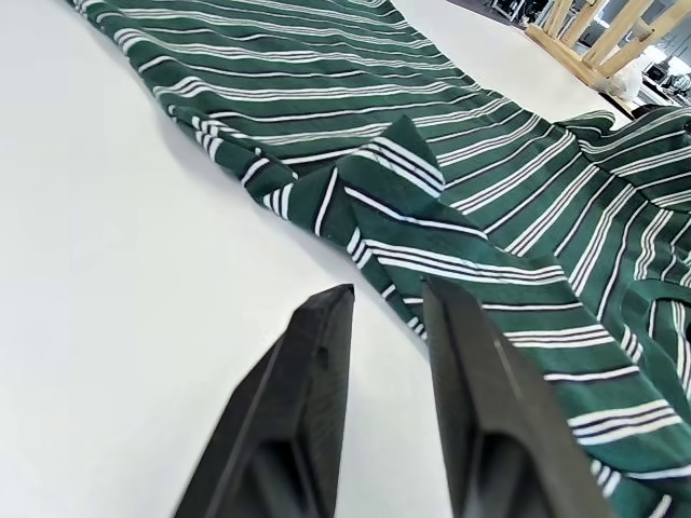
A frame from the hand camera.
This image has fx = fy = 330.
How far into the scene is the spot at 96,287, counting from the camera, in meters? 0.115 meters
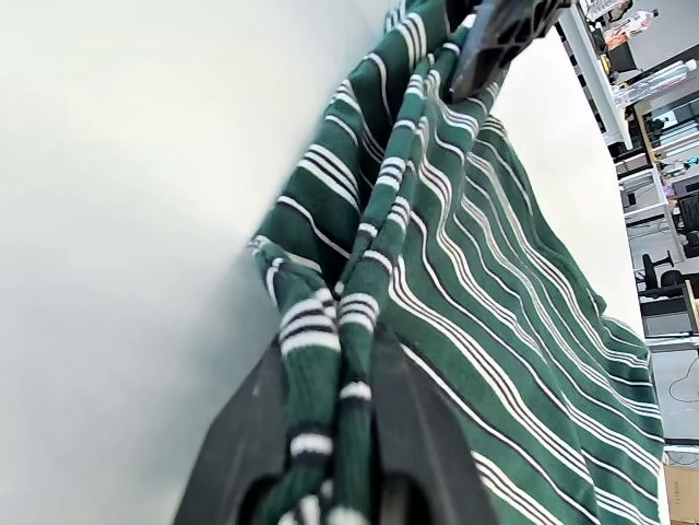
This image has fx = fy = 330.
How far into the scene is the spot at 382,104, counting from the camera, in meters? 0.134 meters
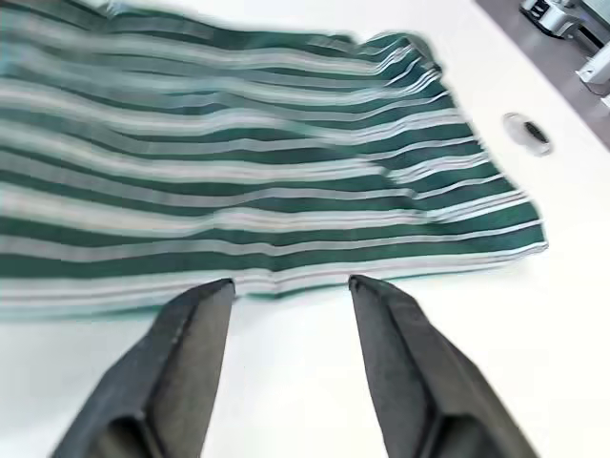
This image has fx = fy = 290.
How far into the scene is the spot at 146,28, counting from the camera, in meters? 0.230 meters
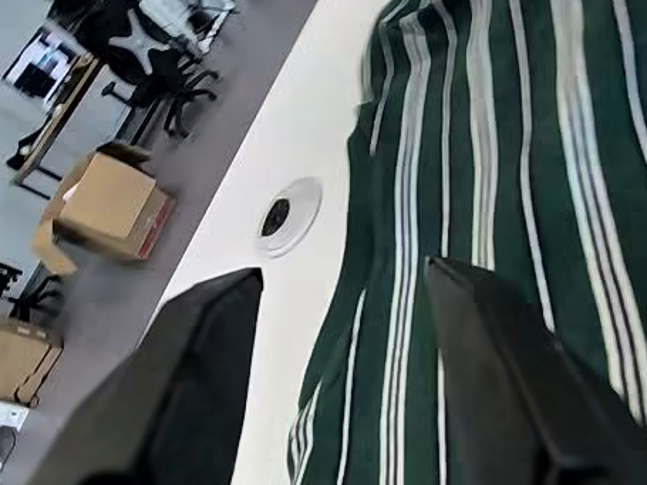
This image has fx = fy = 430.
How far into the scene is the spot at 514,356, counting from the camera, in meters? 0.062 meters
